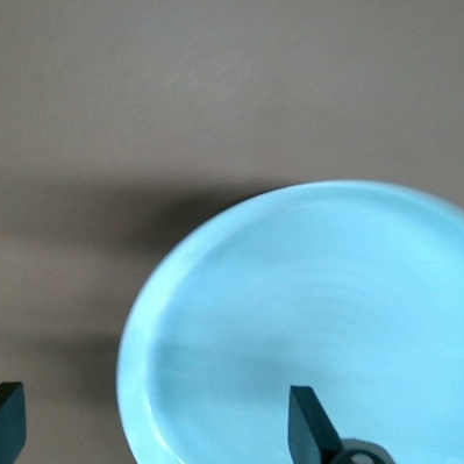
(1) Figure out whether the pale blue plate seen at (340, 347) lies left or right of the hand.
Solution: right
(2) If we only count the gripper's forward direction, how far is the pale blue plate seen at (340, 347) from the fingertips (mm)?
Solution: 43
(3) How much do I need to move up or down, in my own frame, to center the gripper on the pale blue plate seen at (340, 347) (mm)? Use signs: + is down.
Solution: -2
